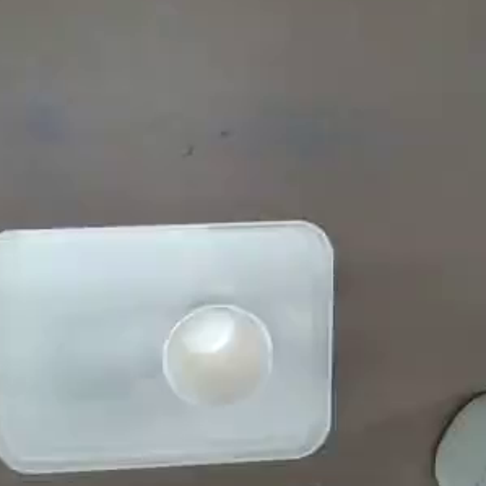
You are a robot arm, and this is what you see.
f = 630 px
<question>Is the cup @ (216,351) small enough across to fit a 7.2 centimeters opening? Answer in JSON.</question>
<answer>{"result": false}</answer>
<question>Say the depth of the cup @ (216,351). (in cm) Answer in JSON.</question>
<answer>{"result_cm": 56.0}</answer>
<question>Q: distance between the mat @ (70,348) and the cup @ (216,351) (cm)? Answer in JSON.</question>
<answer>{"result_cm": 12.9}</answer>
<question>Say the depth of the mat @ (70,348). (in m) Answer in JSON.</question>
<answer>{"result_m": 0.552}</answer>
